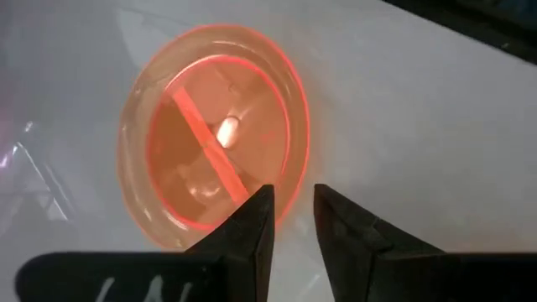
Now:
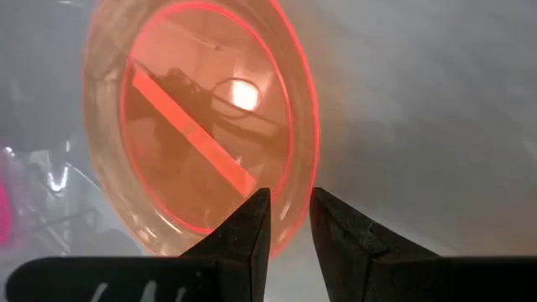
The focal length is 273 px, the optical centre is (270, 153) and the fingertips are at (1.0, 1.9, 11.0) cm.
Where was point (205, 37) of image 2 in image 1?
[235, 81]
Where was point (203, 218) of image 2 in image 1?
[199, 215]
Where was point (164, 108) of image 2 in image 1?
[190, 119]
